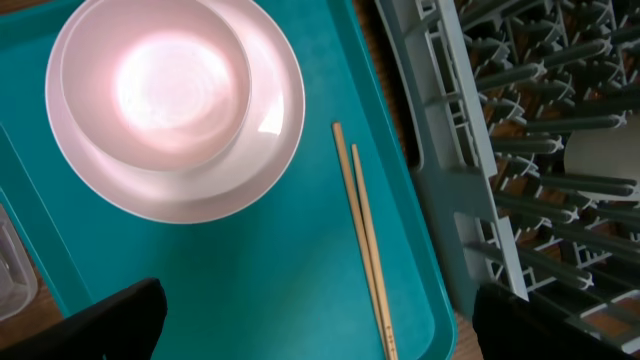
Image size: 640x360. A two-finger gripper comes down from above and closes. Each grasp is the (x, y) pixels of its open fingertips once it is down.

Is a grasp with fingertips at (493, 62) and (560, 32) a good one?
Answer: No

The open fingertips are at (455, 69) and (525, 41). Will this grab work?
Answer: Yes

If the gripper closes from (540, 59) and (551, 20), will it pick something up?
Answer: Yes

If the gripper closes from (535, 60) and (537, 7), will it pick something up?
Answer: Yes

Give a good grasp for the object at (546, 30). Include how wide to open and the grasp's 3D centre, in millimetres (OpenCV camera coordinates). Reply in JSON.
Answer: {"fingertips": [[523, 52], [557, 19]], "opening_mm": 42, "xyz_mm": [193, -127, 282]}

